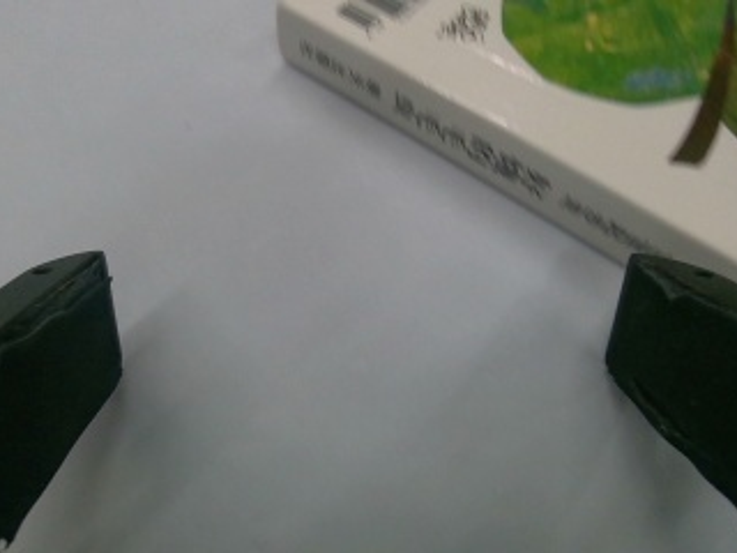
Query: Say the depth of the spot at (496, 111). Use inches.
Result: 4.1
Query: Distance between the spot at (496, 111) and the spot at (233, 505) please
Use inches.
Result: 3.6
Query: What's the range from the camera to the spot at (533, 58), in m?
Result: 0.111
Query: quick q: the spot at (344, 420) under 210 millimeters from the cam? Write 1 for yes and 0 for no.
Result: 1
